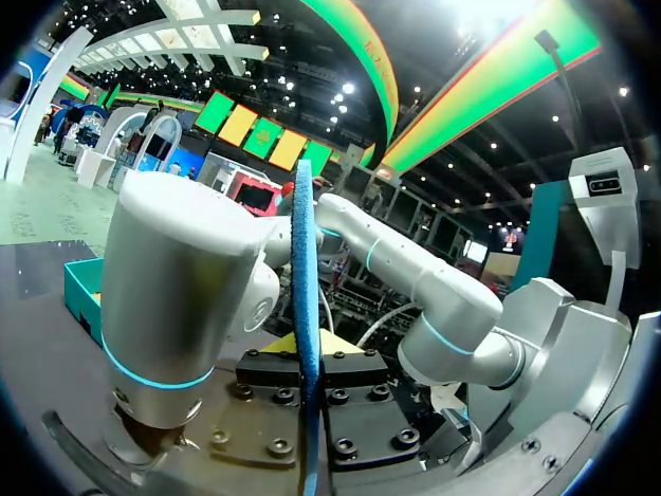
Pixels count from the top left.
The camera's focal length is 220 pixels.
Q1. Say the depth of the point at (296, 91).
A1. About 5.38 m.

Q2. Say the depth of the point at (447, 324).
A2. About 0.28 m.

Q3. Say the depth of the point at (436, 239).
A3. About 2.38 m.

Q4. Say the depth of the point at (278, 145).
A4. About 6.61 m.

